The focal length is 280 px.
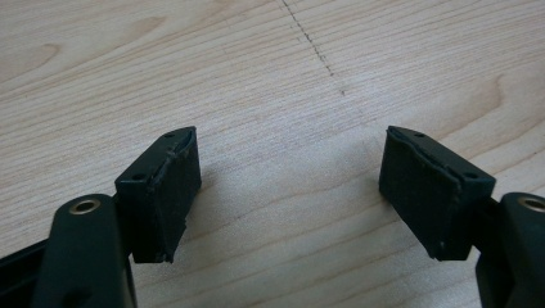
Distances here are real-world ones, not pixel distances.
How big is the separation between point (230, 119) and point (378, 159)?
61 millimetres

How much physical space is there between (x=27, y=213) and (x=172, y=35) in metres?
0.095

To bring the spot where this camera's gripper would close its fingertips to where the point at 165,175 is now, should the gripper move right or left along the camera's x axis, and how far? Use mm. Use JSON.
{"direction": "left", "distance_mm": 36}

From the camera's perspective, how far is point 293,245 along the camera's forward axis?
0.309 ft

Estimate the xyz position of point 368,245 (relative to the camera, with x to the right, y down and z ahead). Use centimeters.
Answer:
(3.3, 3.1, 9.5)

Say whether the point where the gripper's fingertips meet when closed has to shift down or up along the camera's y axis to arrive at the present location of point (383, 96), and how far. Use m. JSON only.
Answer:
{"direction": "up", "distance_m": 0.027}

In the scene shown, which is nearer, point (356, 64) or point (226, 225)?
point (226, 225)

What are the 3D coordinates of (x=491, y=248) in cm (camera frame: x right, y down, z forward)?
(4.9, 2.1, 6.2)

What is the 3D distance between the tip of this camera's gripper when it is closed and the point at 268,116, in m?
0.022

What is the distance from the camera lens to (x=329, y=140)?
111 millimetres

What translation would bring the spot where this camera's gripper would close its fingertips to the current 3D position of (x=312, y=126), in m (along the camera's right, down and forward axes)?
(0.007, -0.013, 0.002)

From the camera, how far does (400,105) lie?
0.119 meters

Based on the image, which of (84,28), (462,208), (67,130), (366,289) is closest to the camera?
(462,208)

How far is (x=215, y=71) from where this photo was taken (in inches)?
4.94

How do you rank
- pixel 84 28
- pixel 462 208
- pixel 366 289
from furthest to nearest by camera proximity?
pixel 84 28 → pixel 366 289 → pixel 462 208

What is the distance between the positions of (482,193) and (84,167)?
0.415 ft

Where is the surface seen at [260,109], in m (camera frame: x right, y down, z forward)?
(-0.005, -0.019, 0.117)

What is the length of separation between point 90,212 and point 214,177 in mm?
46

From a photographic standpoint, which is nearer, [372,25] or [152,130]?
[152,130]

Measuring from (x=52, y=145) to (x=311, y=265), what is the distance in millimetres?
108

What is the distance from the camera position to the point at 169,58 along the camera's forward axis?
0.128 m

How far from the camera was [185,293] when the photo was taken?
88mm

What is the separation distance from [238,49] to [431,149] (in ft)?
0.310

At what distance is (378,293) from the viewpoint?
0.290ft

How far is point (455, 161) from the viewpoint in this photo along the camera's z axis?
7.0cm

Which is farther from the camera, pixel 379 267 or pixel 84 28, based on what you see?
pixel 84 28

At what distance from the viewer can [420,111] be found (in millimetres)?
118
